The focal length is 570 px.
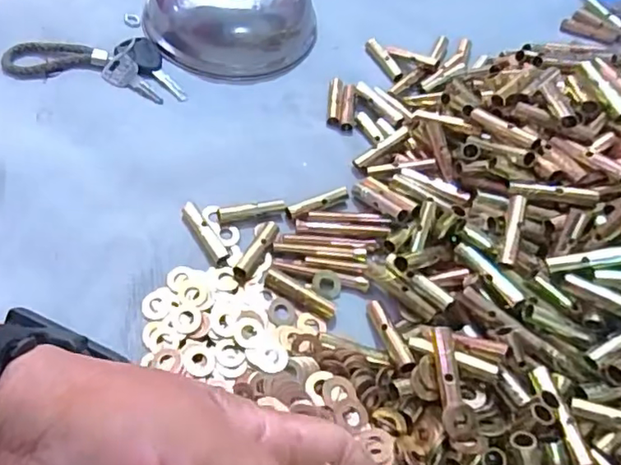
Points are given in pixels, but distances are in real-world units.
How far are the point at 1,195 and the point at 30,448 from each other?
0.591ft

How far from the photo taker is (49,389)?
0.205m

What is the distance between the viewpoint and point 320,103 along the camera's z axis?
43.0cm

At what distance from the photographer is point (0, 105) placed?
0.358 meters

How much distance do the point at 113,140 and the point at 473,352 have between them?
0.815 feet

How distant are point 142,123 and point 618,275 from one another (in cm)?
29.1

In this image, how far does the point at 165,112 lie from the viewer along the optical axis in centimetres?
39.4

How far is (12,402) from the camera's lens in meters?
0.203

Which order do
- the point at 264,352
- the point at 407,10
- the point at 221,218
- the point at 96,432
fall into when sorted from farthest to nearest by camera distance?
the point at 407,10, the point at 221,218, the point at 264,352, the point at 96,432

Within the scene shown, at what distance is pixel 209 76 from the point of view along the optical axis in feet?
1.386

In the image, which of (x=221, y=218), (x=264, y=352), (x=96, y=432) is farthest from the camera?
(x=221, y=218)

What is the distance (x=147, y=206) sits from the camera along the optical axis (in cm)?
34.4

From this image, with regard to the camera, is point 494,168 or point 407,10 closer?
point 494,168

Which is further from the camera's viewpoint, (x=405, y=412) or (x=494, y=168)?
(x=494, y=168)

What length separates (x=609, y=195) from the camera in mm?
355

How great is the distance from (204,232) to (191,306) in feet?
0.158

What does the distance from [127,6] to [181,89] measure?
102mm

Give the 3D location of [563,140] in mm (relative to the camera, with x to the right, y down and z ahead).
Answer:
(143, -58, 366)

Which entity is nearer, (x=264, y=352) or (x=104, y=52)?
(x=264, y=352)

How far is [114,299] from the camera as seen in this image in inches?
12.31

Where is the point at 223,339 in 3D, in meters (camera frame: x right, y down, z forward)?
(-0.050, 0.056, 0.311)

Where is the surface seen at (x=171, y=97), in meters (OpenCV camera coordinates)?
(-0.105, -0.101, 0.403)

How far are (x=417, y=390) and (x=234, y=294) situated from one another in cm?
10.5
